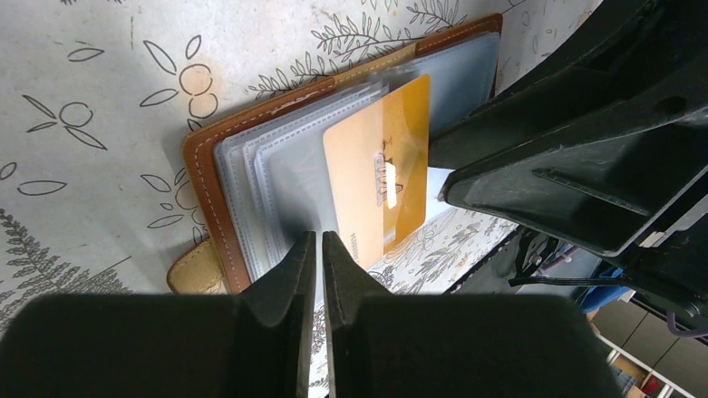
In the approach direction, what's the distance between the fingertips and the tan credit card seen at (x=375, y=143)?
1.1 inches
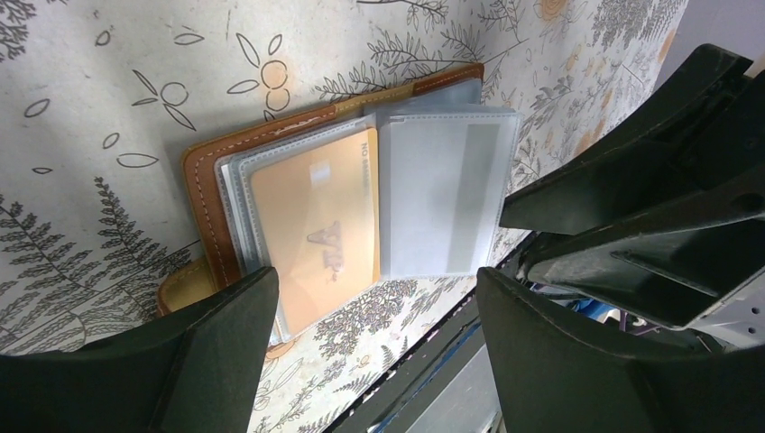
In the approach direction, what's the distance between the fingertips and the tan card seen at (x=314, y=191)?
0.8 inches
